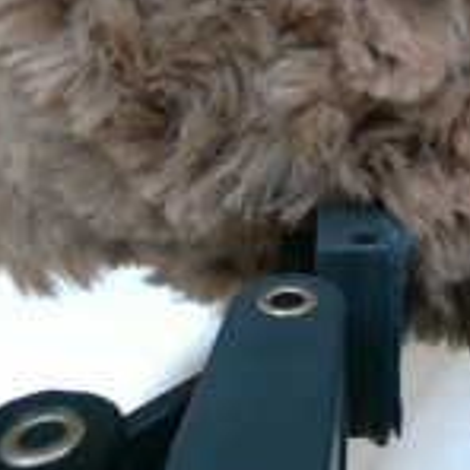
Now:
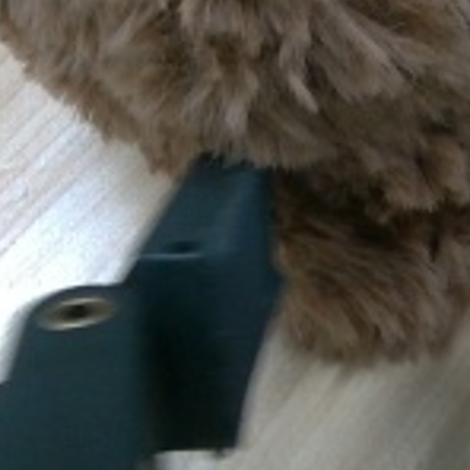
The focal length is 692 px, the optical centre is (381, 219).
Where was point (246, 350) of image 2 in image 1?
on the gripper
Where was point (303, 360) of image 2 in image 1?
hidden
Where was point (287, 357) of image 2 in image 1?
hidden
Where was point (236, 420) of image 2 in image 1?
on the gripper
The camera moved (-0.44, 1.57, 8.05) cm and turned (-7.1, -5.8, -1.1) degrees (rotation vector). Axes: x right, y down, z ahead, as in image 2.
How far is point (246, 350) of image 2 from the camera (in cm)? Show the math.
Match in image 1: it moves with the camera, so can't triangulate
Estimated depth ~ 8.4 cm
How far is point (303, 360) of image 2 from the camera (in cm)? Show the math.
Match in image 1: hidden, so can't triangulate
Estimated depth ~ 12.8 cm
